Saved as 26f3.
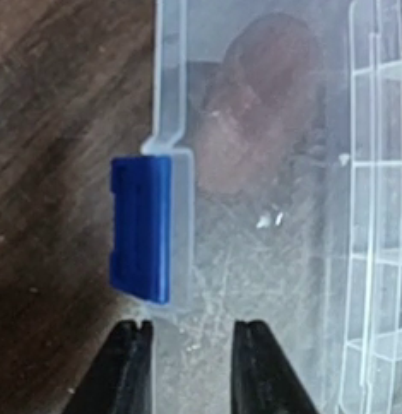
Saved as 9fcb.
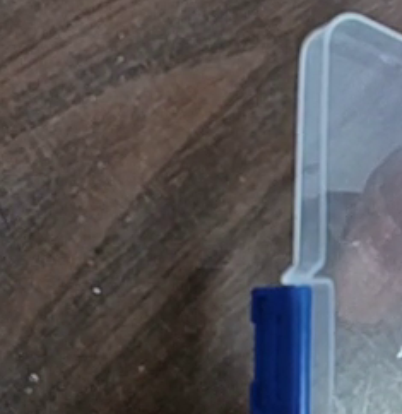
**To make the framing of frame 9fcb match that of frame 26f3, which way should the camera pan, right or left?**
right

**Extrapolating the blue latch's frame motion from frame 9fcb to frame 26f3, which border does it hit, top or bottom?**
top

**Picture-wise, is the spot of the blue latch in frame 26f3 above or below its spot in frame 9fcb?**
above

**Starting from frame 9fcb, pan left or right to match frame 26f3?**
right

